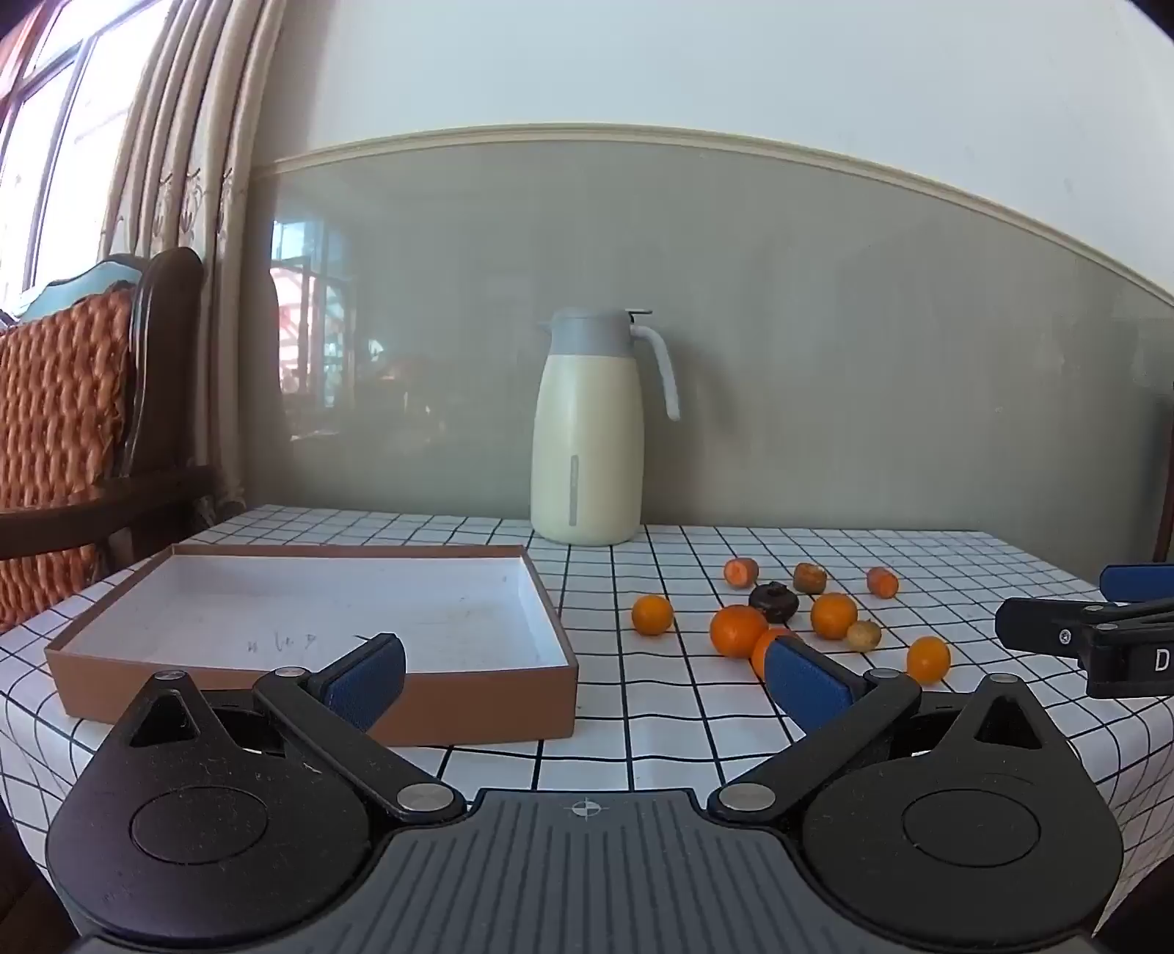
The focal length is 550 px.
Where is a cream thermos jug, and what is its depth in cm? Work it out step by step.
Position in the image: (588, 441)
Opposite edges: (594, 546), (617, 309)
Apparent span = sqrt((617 - 594)**2 + (546 - 309)**2) = 238 px
Physical span ~ 27.2 cm
Distance = focal length * physical span / apparent span = 550 * 27.2 / 238 = 62.9 cm
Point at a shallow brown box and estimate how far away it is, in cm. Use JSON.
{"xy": [514, 683], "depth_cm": 26.7}
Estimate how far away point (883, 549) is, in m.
0.644
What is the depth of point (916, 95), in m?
0.623
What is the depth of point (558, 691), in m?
0.276
